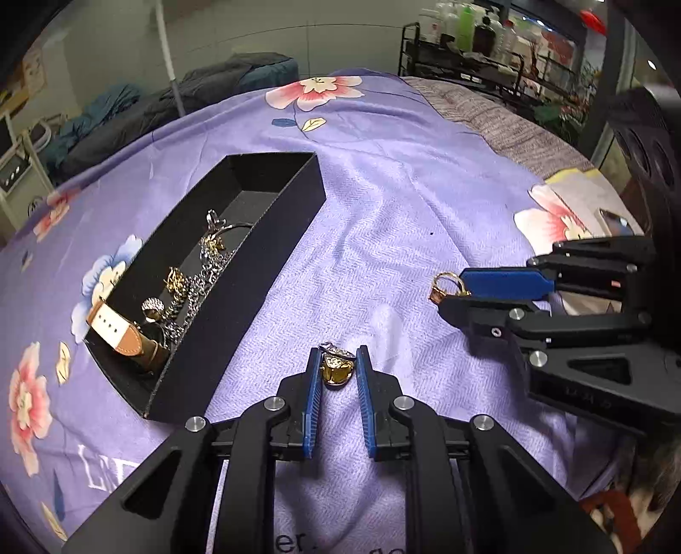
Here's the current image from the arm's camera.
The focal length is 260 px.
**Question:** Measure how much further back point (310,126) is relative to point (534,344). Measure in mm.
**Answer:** ~213 mm

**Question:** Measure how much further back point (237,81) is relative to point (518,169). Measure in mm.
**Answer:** ~387 mm

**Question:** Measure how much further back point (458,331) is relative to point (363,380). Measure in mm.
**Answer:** ~34 mm

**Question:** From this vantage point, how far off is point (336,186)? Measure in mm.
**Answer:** ~207 mm

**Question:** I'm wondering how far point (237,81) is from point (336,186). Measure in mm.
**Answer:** ~771 mm

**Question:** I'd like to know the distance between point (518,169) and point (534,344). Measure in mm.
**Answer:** ~228 mm

